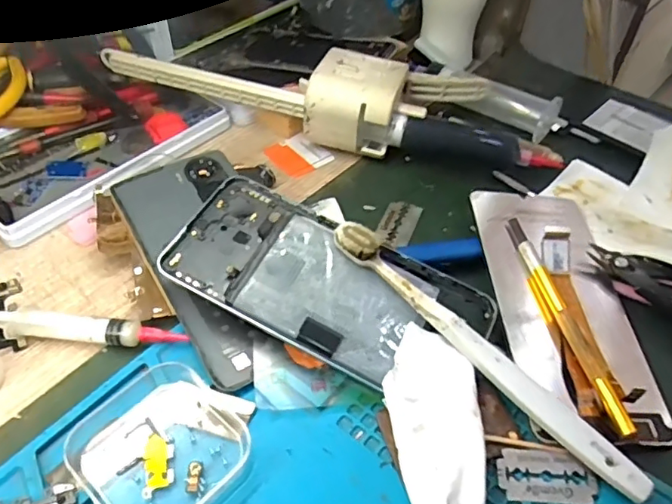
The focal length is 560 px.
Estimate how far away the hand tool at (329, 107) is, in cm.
40.7
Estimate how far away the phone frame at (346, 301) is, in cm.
29.5
